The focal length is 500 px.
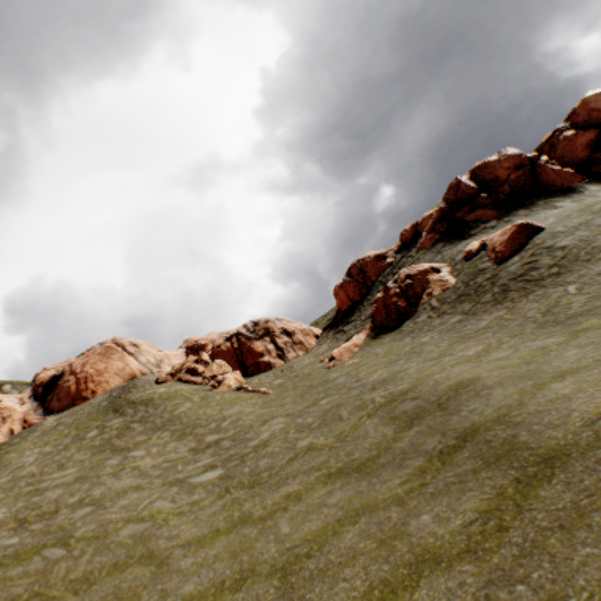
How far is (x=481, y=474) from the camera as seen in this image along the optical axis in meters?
10.8

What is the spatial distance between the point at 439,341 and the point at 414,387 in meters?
6.72

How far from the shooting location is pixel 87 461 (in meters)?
25.1

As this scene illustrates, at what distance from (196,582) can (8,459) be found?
988 inches

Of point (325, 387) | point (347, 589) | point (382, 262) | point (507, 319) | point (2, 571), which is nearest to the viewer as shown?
point (347, 589)

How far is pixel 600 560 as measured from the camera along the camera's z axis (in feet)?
23.1

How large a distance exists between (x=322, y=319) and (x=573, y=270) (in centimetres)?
3522

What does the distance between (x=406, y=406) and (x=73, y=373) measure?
38394 mm

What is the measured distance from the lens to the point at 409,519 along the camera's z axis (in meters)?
10.7

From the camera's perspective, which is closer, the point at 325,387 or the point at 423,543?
the point at 423,543

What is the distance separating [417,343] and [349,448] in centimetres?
1157

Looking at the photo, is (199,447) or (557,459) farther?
(199,447)

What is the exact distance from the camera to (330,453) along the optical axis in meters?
17.0

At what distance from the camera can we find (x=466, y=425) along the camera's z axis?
1344 centimetres

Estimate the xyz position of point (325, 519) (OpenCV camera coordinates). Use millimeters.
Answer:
(541, 5328, 12491)

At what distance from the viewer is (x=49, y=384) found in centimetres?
4759

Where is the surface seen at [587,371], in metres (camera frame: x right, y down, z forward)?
(6.78, 1.71, 13.04)

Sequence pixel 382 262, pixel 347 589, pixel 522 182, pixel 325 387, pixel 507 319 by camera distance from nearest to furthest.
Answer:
pixel 347 589 < pixel 507 319 < pixel 325 387 < pixel 522 182 < pixel 382 262

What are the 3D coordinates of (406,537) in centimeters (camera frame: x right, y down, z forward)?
(197, 456, 1009)

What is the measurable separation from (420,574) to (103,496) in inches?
605

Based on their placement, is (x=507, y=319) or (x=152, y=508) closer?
(x=152, y=508)

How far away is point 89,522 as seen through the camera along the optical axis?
17.6m

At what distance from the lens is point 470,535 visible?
906cm
